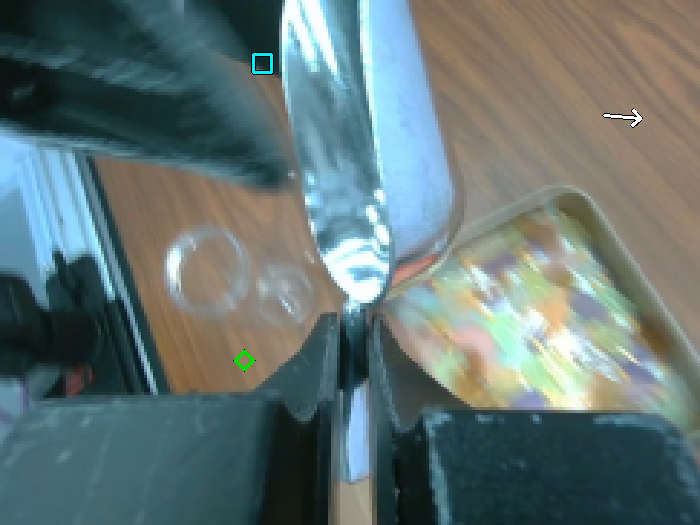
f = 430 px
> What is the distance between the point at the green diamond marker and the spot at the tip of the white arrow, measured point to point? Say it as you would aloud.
forty-one centimetres
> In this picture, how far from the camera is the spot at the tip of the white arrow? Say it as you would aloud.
thirty-five centimetres
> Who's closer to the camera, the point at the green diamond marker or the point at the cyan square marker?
the point at the cyan square marker
